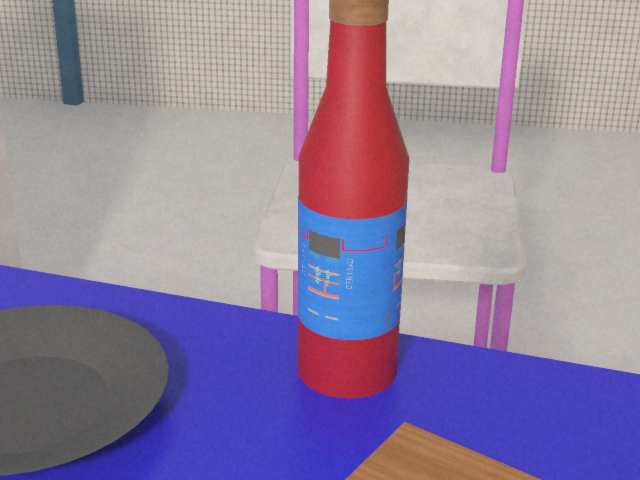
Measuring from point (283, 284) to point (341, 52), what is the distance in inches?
76.34

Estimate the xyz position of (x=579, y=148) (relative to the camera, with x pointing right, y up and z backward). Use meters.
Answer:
(0.844, 0.298, -3.247)

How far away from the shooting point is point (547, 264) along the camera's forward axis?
2538 mm

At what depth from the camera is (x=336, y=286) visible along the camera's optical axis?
54.4 centimetres

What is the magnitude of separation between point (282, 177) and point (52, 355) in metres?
1.271

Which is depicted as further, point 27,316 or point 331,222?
point 27,316

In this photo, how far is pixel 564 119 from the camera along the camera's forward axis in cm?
339.4

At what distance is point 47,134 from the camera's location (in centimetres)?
329.1

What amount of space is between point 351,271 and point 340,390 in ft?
0.258

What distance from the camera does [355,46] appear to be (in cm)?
49.8

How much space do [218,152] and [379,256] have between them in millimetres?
2673

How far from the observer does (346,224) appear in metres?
0.526

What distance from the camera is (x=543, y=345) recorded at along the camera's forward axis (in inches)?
86.74

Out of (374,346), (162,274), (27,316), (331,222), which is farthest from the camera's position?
(162,274)

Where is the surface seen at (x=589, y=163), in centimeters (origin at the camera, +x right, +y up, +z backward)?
(84.6, 24.0, -313.6)

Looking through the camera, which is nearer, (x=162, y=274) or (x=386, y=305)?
(x=386, y=305)

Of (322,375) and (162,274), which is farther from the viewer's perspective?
(162,274)

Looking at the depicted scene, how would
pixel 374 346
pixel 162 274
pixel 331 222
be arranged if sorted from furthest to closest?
pixel 162 274
pixel 374 346
pixel 331 222

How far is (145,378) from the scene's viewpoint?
0.567 meters

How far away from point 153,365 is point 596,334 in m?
1.825

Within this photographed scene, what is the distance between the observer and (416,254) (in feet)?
5.227

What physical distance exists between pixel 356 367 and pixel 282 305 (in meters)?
1.777

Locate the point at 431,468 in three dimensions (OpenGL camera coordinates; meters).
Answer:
(0.058, -0.119, -0.519)
